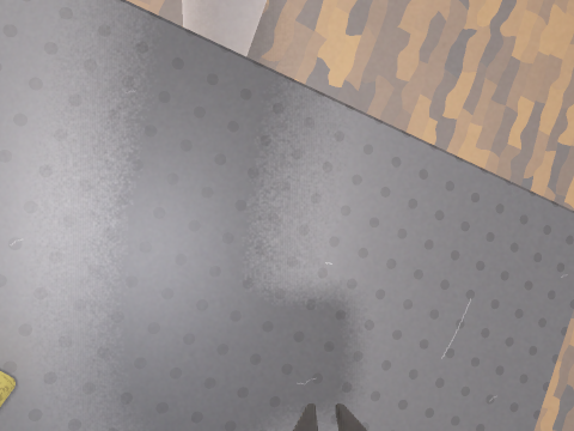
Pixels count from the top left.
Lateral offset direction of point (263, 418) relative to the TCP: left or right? left
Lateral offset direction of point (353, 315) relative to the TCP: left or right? right
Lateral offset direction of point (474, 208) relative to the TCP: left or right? right
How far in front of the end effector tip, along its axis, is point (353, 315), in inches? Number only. 3.5
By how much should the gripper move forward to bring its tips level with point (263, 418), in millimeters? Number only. 79
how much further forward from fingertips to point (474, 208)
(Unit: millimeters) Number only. 106
